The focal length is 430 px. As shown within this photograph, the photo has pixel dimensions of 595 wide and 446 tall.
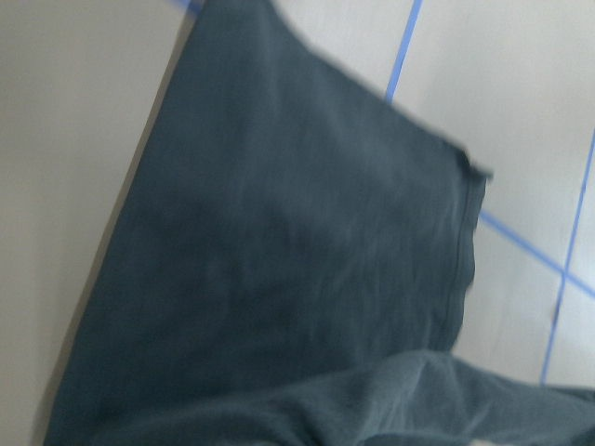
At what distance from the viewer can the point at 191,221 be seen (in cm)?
29.9

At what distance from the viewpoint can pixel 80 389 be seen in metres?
0.27

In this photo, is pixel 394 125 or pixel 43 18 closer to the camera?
pixel 43 18

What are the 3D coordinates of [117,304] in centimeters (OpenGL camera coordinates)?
(-11.6, -5.1, -27.9)

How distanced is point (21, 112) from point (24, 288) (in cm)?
10.4

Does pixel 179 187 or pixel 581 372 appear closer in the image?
pixel 179 187

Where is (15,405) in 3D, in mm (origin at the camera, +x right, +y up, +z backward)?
(-165, -105, -251)

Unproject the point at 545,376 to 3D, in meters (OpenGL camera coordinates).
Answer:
(0.327, -0.200, -0.570)

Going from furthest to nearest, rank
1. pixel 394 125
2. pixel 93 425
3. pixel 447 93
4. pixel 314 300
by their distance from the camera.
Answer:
pixel 447 93 > pixel 394 125 > pixel 314 300 > pixel 93 425

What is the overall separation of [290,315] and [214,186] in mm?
122

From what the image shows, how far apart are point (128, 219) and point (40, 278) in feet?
0.20

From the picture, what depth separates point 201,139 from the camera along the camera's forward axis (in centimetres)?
31.0

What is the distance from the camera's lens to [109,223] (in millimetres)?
281

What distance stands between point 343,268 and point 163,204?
0.549ft

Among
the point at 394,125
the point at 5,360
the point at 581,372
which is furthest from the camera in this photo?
the point at 581,372

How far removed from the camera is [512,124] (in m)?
0.53

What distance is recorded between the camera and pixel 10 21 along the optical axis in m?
0.25

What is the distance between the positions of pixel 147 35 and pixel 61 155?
3.94 inches

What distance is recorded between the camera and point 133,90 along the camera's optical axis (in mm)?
289

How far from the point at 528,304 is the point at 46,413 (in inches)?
20.85

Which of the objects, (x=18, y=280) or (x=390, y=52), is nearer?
(x=18, y=280)

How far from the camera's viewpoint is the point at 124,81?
286 millimetres

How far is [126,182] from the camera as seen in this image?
287mm
